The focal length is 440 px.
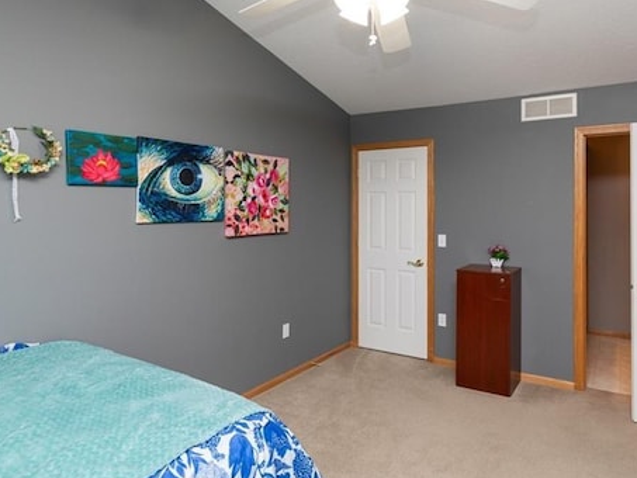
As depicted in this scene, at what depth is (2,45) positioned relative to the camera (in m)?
2.04

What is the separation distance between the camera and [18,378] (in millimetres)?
1653

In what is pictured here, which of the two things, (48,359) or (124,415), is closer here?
(124,415)

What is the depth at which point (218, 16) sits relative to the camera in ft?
10.0

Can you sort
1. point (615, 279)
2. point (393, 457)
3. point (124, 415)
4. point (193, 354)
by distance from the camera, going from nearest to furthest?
point (124, 415) → point (393, 457) → point (193, 354) → point (615, 279)

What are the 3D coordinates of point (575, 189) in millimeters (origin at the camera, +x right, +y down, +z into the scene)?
(1997, -386, 3399)

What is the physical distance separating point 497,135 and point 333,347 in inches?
96.0

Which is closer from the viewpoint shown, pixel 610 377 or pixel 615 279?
pixel 610 377

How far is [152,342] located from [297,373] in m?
1.47

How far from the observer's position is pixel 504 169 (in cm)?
372

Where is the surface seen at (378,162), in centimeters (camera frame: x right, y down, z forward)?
(60, -76, 441)

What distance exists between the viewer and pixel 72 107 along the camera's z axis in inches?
90.0

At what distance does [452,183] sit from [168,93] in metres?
2.49

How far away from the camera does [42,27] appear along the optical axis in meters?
2.17

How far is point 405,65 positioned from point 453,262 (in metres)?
1.74

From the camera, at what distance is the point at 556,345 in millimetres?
3516

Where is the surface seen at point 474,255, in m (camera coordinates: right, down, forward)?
(1.38, 0.14, 3.89)

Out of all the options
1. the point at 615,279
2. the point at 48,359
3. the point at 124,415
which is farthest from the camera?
the point at 615,279

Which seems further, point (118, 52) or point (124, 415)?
point (118, 52)

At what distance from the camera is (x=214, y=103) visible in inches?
120

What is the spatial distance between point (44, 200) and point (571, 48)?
127 inches

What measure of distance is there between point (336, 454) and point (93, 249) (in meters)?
1.76

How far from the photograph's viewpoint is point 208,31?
2.99 metres
